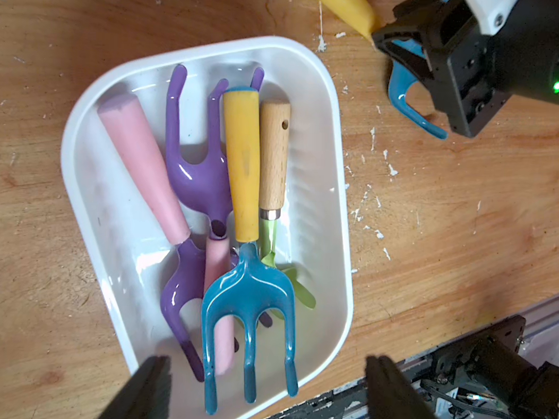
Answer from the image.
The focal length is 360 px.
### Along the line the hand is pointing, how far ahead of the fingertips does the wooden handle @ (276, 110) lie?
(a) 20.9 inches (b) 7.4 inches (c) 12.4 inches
(b) 7.4 inches

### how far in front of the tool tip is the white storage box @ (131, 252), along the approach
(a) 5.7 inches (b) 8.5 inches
(a) 5.7 inches

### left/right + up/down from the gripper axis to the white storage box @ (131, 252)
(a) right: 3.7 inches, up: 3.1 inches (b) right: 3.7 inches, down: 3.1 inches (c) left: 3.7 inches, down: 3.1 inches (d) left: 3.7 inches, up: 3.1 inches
(c) left: 3.7 inches, down: 3.1 inches

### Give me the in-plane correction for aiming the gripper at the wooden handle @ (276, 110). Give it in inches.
right: 0.4 inches, up: 0.3 inches

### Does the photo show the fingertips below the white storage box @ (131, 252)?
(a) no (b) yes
(b) yes

